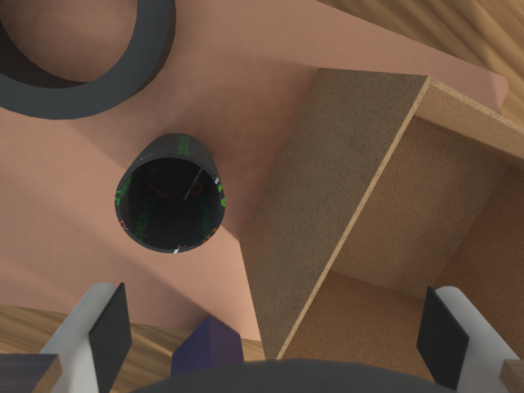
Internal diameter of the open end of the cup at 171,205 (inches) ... 1.8
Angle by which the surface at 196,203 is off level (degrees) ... 86
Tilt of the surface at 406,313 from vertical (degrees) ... 0
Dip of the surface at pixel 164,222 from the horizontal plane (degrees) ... 87
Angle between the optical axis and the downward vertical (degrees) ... 22
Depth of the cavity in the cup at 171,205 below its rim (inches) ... 2.4
